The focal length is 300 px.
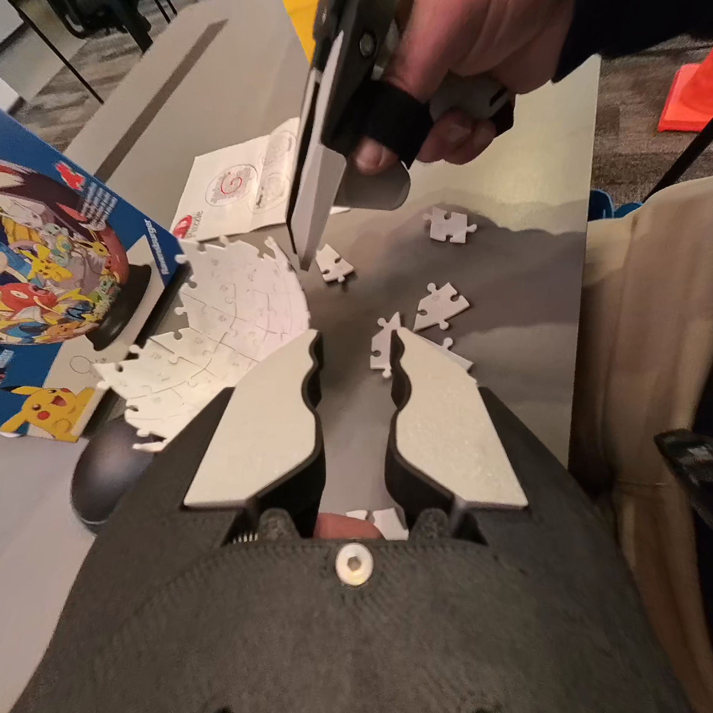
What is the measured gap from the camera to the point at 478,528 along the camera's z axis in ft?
0.189

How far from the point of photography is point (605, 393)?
17.9cm

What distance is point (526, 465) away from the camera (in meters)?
0.069

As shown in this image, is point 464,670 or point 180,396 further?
point 180,396

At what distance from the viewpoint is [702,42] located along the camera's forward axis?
110.7 cm

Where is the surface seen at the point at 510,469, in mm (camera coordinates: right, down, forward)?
(35, 26, 68)

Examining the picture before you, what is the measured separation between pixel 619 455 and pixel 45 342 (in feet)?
1.254

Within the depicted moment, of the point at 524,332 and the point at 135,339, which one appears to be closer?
the point at 524,332

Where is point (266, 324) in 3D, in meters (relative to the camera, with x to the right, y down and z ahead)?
(-0.059, -0.021, 0.198)

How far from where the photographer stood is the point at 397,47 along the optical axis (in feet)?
0.418

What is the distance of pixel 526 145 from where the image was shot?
239mm

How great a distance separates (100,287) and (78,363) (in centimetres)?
6.1

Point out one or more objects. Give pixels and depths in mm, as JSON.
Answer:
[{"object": "blue puzzle box", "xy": [65, 270], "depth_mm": 221}, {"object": "instruction sheet", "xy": [231, 193], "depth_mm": 326}, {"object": "shell", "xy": [231, 324], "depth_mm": 205}, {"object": "dark stand", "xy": [100, 478], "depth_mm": 212}]

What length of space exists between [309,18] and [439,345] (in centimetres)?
41.7

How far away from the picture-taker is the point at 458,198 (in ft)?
0.780

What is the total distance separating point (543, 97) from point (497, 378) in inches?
10.12

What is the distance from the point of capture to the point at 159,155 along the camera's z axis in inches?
16.13

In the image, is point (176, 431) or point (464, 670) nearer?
point (464, 670)
